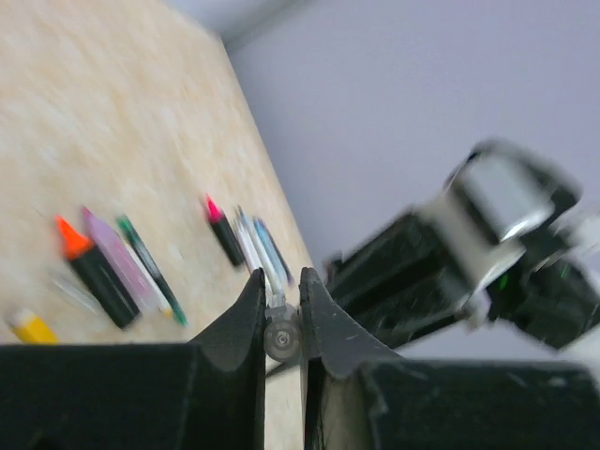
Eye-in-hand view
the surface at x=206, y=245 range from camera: 19.0 inches
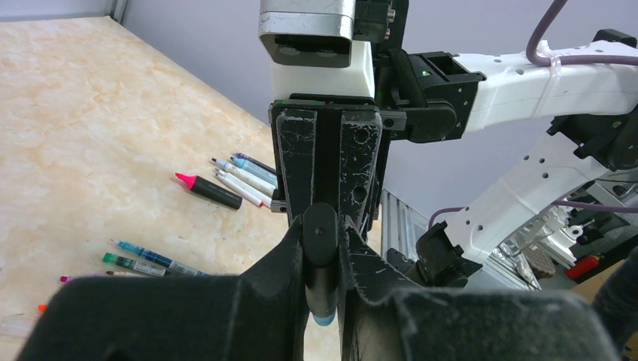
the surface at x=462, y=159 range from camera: 29.7 inches
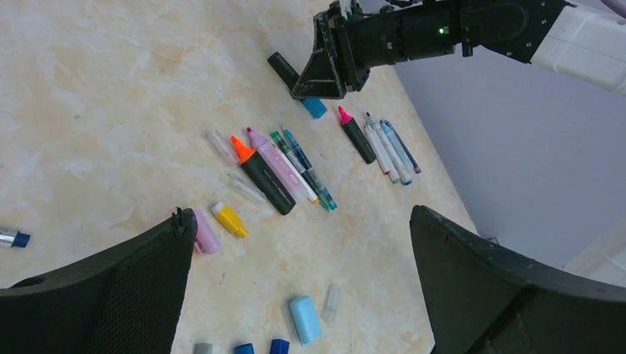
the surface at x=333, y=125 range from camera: 20.9 inches
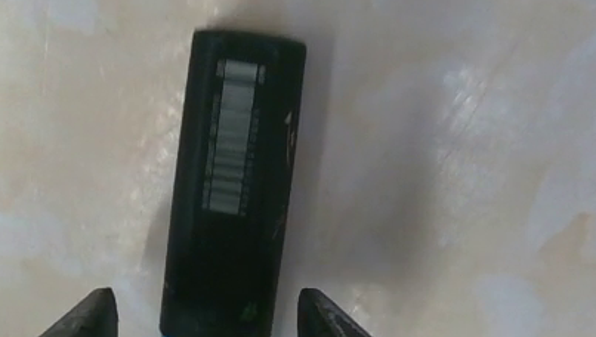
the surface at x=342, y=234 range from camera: 6.1 inches
